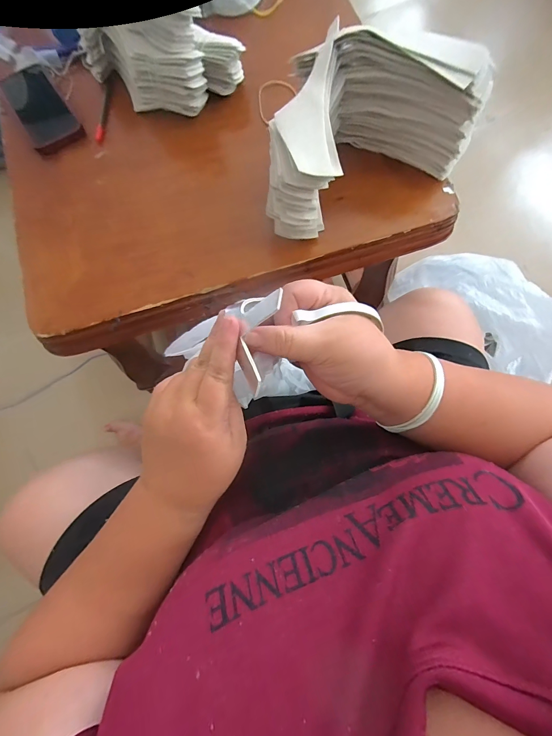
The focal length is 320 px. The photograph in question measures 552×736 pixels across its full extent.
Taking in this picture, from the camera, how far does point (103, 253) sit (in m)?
0.448

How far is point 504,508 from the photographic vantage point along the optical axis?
0.189 meters

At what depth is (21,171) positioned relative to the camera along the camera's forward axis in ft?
1.575

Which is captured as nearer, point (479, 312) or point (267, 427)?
point (267, 427)

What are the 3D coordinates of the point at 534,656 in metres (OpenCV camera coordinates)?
(0.109, 0.122, 0.137)

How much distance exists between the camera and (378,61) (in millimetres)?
393

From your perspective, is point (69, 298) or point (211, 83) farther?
point (211, 83)

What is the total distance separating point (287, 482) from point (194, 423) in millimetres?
95

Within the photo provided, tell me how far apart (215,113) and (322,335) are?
0.518 m

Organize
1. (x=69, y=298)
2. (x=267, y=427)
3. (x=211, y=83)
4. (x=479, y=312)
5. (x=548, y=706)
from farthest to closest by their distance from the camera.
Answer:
(x=479, y=312) > (x=211, y=83) > (x=69, y=298) > (x=267, y=427) > (x=548, y=706)

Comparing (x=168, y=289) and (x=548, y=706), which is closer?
(x=548, y=706)

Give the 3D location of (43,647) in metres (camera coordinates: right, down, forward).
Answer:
(-0.161, 0.193, 0.224)

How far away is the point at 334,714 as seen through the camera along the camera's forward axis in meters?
0.140

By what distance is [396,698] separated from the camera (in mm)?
139

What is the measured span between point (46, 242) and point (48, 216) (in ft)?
0.149

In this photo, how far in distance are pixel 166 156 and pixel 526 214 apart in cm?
101.2

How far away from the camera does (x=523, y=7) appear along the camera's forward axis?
3.487ft

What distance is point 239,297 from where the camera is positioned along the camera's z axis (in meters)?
0.467

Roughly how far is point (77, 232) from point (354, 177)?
0.402 m

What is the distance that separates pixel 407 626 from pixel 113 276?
474 millimetres

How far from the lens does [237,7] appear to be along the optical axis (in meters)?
0.554

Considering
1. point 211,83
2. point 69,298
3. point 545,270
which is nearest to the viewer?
point 69,298

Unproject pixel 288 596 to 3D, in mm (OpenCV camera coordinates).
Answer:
(7, 126, 180)
